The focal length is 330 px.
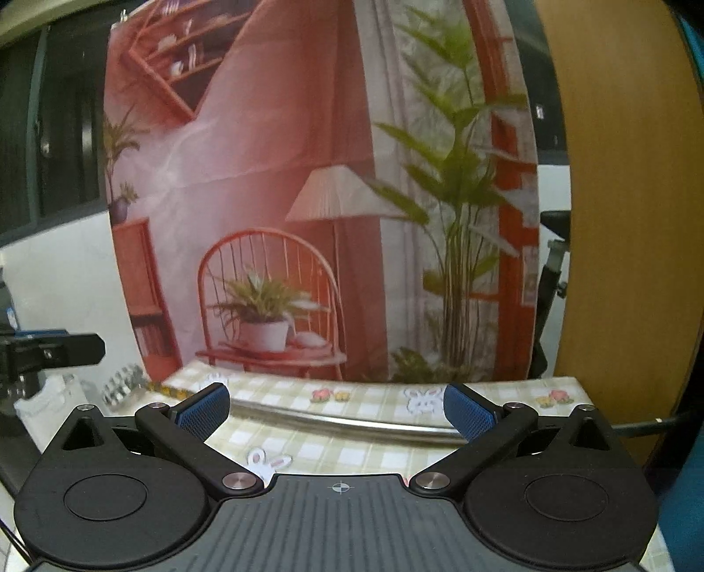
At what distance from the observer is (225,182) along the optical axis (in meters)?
0.796

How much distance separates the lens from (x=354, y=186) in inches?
29.13

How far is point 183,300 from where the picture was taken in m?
0.944

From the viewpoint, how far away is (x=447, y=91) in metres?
0.617

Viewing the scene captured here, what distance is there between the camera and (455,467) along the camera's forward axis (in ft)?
0.202

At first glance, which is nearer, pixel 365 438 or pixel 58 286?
pixel 365 438

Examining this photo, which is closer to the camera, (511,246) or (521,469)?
(521,469)

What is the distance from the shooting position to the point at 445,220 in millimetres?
729

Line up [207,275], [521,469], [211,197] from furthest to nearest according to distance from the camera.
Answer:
[207,275] → [211,197] → [521,469]

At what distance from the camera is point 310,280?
0.843m

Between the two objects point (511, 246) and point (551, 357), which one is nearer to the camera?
point (511, 246)

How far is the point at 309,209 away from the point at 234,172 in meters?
0.233

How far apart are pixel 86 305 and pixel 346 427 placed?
1.452m

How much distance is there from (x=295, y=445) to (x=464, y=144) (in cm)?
72.3

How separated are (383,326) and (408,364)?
12.8 centimetres

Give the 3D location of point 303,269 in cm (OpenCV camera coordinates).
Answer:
(-9.1, -9.8, 83.6)

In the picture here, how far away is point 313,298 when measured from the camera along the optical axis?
2.813 feet

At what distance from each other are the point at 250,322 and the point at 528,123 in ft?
2.997

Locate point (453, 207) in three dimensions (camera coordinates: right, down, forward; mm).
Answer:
(269, -235, 715)

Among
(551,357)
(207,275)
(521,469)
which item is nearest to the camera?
(521,469)

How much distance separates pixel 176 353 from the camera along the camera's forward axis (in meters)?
1.022

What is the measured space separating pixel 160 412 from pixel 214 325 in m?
0.930

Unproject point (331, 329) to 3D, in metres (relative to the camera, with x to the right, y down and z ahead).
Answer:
(-0.020, 0.057, 0.883)
